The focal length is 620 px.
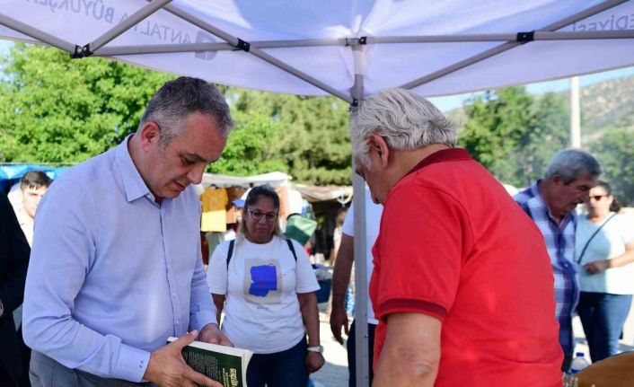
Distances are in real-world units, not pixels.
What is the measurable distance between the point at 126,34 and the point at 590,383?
280 cm

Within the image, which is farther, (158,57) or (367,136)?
(158,57)

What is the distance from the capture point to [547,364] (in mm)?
1603

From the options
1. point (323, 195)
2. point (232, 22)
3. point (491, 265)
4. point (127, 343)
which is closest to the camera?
point (491, 265)

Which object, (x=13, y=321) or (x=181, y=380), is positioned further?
(x=13, y=321)

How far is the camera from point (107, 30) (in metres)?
3.12

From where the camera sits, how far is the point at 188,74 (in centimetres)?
377

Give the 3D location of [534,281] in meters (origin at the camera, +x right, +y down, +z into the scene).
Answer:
(0.55, 0.22, 1.59)

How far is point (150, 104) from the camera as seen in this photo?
1.92 meters

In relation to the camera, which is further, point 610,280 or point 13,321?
point 610,280

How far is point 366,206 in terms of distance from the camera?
397cm

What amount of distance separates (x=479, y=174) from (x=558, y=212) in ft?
7.51

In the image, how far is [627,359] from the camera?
261 centimetres

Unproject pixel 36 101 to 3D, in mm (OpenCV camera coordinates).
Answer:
(-8152, -2687, 18109)

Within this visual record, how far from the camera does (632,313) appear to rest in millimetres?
7844

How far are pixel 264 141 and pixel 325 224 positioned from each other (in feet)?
16.7

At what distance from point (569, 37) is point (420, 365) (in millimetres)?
2387

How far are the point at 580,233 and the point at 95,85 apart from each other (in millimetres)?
16113

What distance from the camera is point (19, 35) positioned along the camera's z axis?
2.90 meters

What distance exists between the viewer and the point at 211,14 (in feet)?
11.0

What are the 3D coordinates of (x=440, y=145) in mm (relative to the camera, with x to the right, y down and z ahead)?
(339, -131, 1710)

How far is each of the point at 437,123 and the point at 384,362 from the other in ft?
2.19

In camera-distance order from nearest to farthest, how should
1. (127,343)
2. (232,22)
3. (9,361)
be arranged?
(127,343), (9,361), (232,22)
